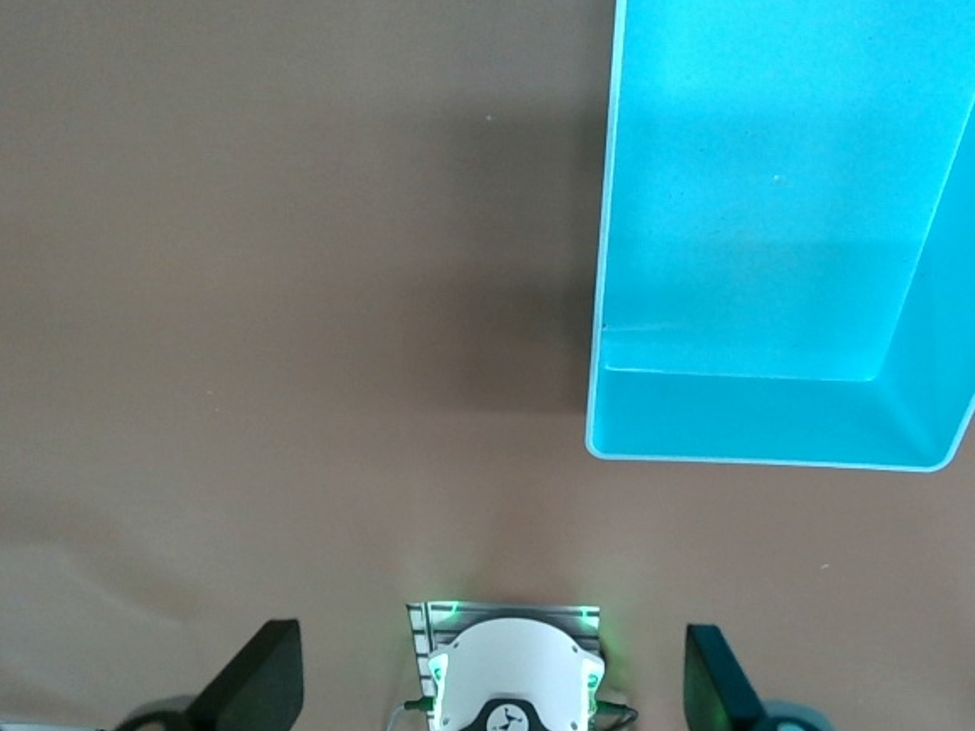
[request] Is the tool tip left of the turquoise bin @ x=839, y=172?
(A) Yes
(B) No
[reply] A
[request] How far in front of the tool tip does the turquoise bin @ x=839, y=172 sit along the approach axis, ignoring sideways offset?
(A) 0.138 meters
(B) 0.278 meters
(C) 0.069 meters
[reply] B
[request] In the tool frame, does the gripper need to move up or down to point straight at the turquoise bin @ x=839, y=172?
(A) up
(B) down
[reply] A
